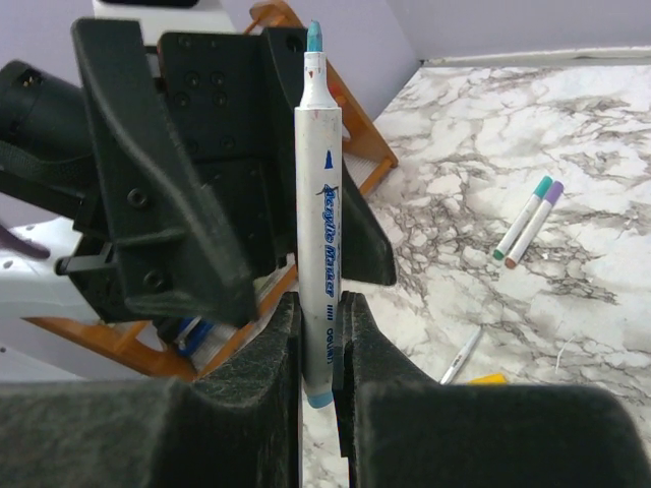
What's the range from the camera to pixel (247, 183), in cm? Its depth is about 18.5 centimeters.
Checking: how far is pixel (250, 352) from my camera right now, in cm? Pixel (250, 352) sits about 9.2 centimeters away.
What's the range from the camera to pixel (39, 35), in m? Depth: 0.603 meters.
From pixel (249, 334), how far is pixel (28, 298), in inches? About 16.2 inches apart.
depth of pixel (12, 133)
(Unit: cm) Maybe 21.5 centimeters.
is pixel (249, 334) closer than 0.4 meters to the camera No.
